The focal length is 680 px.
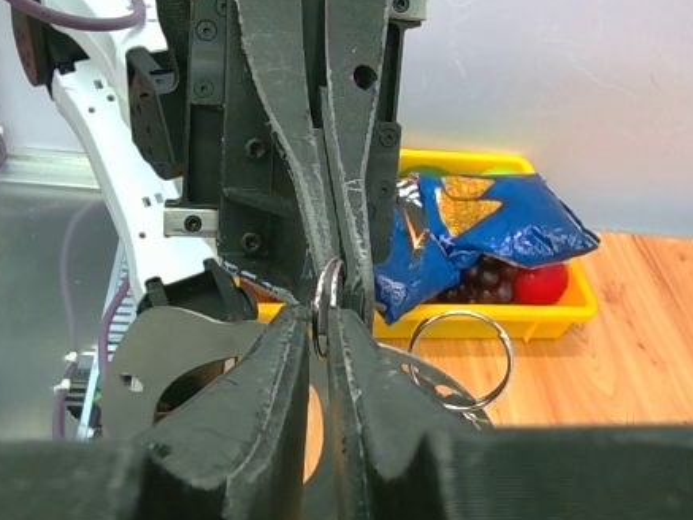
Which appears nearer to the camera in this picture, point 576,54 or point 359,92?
point 359,92

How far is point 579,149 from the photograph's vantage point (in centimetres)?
84.3

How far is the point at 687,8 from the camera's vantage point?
715mm

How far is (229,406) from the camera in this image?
9.1 cm

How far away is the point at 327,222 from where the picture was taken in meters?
0.170

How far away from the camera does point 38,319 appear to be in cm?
63.3

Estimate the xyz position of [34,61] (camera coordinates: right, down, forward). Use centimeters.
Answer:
(-24.1, -15.4, 51.3)

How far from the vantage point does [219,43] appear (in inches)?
8.29

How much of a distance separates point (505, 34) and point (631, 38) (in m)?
0.140

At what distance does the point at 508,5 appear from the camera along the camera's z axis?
0.700 metres

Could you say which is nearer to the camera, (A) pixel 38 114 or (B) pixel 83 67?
(B) pixel 83 67

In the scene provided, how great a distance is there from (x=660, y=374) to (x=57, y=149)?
718mm

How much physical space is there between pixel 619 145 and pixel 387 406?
0.835 m

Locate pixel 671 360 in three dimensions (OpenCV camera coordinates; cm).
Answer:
(35.1, 10.9, 74.7)

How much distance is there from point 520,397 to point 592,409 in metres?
0.073

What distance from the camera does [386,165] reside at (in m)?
0.236

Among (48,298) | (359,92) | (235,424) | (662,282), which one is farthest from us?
(662,282)
